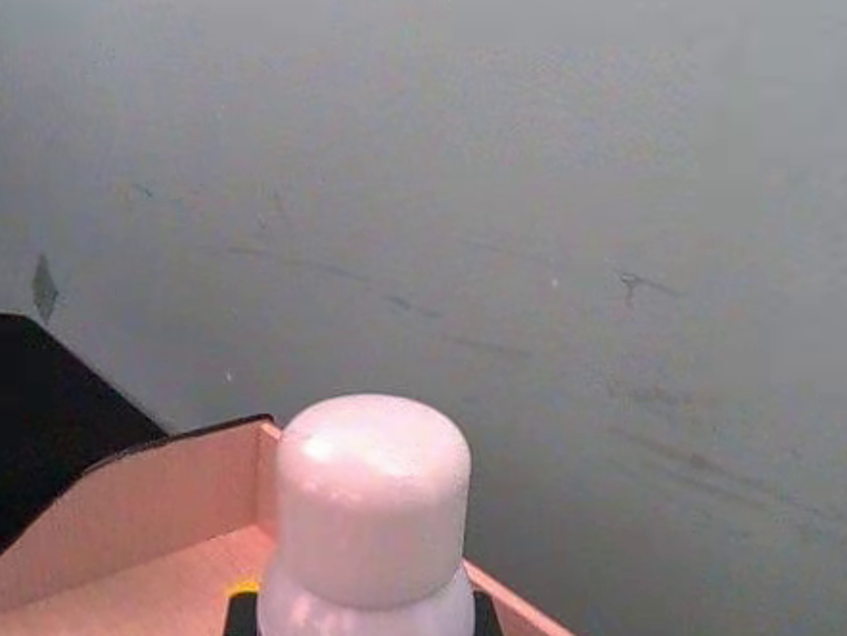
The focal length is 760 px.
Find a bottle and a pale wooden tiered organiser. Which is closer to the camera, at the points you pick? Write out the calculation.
Bottle: at (365, 604), depth ≈ 12.7 cm
Pale wooden tiered organiser: at (110, 589), depth ≈ 30.8 cm
Depths: 12.7 < 30.8
Closer to the camera: bottle
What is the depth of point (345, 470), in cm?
12.1
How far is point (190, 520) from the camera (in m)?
0.333
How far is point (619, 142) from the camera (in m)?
0.274
